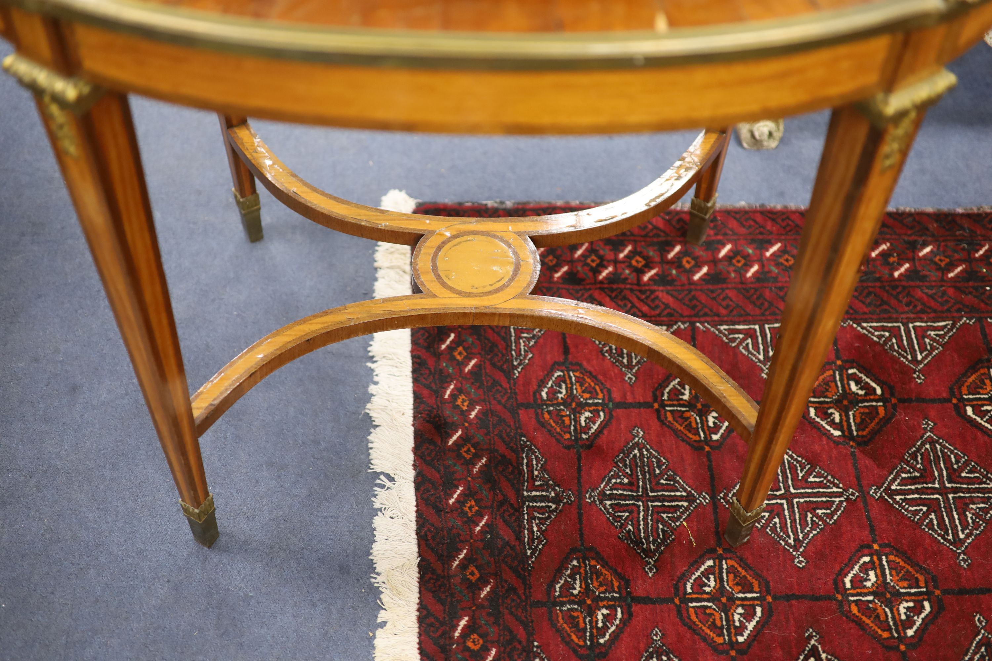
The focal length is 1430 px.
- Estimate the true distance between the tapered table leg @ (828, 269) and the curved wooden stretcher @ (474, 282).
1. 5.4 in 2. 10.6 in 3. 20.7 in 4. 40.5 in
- 3
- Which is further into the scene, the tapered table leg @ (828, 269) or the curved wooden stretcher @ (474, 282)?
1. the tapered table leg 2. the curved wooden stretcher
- 2
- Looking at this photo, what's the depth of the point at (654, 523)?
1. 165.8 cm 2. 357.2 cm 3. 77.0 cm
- 1
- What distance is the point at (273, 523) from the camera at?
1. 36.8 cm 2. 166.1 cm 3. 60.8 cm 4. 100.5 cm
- 2
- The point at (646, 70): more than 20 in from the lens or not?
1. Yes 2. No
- 1
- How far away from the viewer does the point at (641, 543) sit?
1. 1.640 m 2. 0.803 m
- 1
